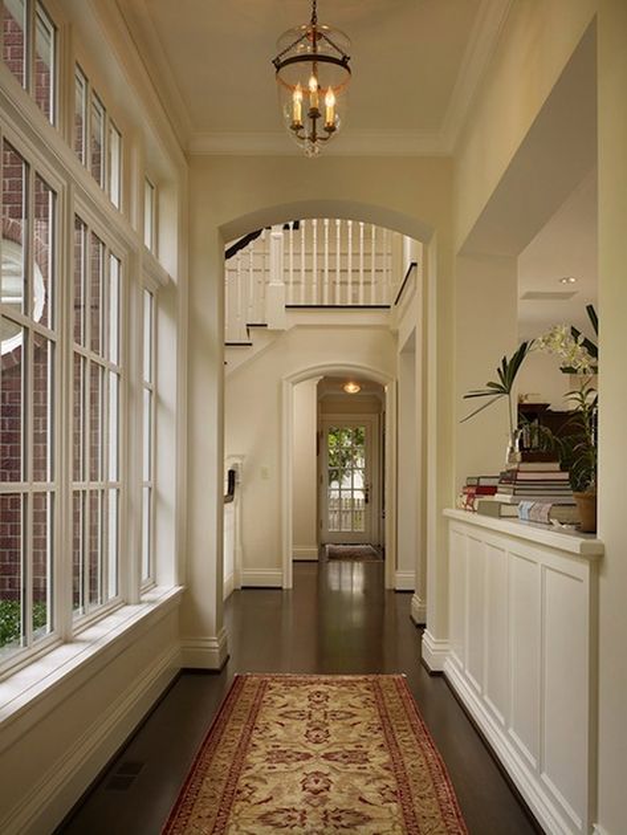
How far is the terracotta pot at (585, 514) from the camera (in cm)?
234.6
